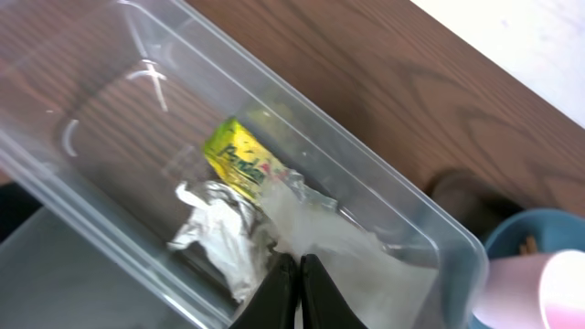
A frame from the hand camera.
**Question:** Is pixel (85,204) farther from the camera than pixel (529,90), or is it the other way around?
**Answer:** pixel (529,90)

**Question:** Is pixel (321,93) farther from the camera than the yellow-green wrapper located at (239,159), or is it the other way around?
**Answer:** pixel (321,93)

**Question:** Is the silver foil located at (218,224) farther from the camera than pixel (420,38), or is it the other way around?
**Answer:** pixel (420,38)

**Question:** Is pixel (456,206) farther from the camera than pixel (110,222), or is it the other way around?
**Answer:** pixel (456,206)

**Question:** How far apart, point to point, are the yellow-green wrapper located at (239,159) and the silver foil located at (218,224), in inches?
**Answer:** around 2.0 in

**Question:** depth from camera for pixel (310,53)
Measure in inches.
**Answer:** around 12.4 in

